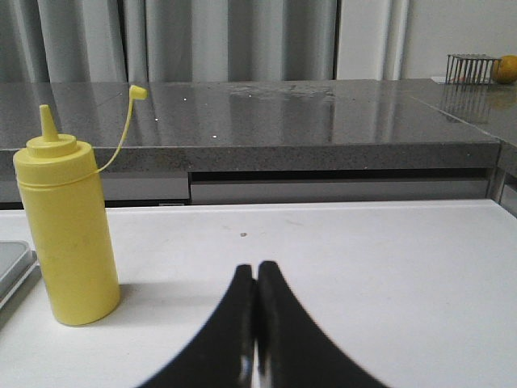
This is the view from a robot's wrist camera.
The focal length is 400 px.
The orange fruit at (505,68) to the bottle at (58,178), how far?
Roughly 107.7 centimetres.

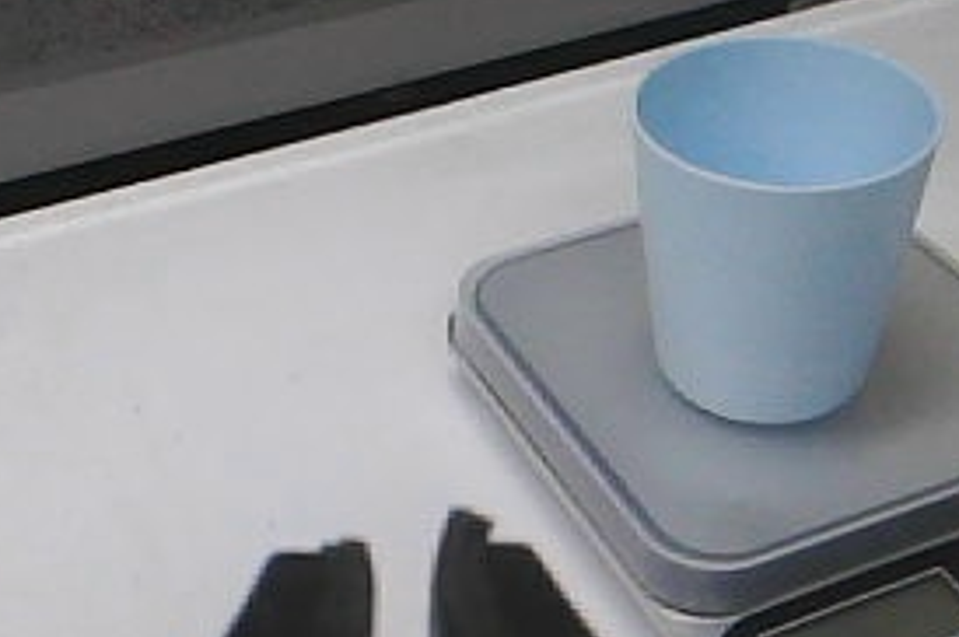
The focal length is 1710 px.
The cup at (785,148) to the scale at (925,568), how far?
Roughly 11.4 centimetres.

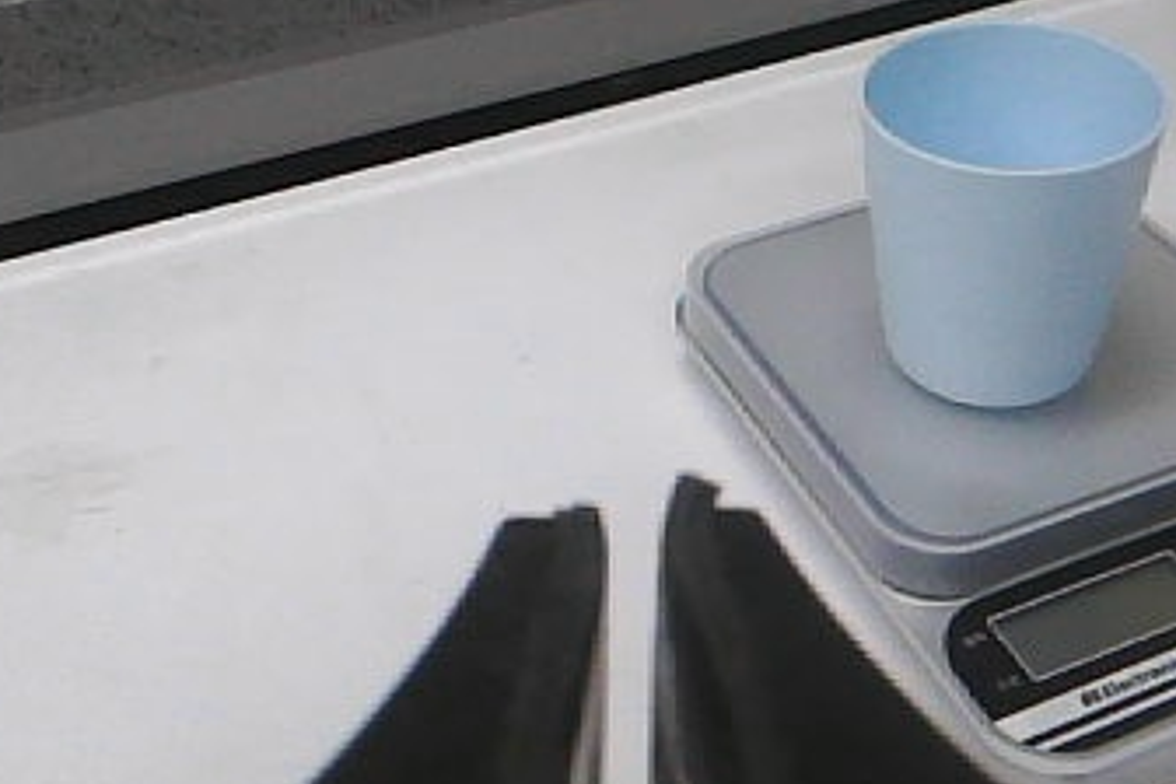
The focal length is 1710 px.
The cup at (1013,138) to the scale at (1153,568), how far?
Roughly 11.6 centimetres.

